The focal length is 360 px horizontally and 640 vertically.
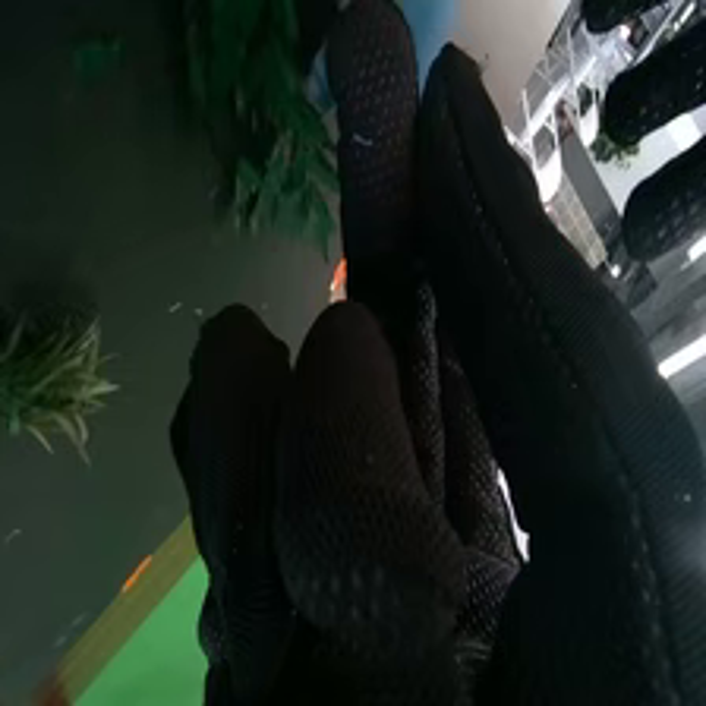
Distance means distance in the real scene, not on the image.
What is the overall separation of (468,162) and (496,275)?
1.5 cm

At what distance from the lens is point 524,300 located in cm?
6.2

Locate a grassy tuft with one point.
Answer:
[48, 376]

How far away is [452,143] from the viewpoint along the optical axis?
0.07 metres

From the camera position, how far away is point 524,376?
2.47 inches

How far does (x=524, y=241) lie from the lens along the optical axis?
0.212ft

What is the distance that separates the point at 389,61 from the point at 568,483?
2.22 inches

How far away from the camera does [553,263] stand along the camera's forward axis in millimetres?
63

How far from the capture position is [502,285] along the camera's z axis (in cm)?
6.5

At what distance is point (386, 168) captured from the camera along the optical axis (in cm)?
7.7

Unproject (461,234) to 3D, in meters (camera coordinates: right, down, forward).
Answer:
(0.021, -0.013, 0.071)

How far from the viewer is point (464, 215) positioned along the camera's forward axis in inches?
2.77

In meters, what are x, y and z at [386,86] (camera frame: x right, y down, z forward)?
(0.006, -0.031, 0.074)
